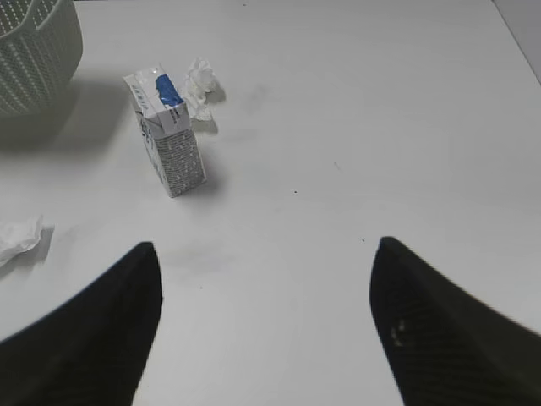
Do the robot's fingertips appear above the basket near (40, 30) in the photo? No.
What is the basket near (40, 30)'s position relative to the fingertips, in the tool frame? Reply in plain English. The fingertips will meet the basket near (40, 30) after a gripper-frame move of 19.6 cm to the left, 4.7 cm up and 30.0 cm forward.
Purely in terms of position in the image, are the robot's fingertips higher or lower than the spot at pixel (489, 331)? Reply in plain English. In the image, the robot's fingertips appear higher than the spot at pixel (489, 331).
